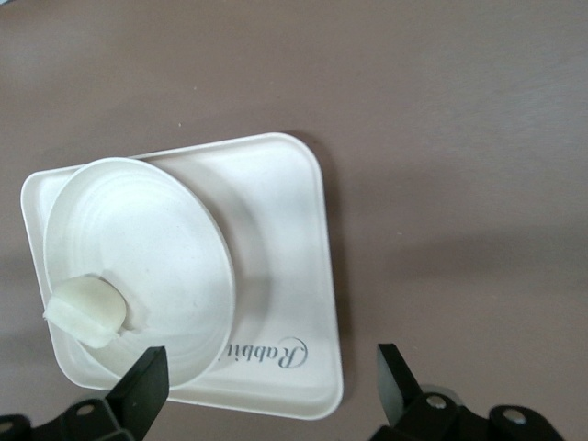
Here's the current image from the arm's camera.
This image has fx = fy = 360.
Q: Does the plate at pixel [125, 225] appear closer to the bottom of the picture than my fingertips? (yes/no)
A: no
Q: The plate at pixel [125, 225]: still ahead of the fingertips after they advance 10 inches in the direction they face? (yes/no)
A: no
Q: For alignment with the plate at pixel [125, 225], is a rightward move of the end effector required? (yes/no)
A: no
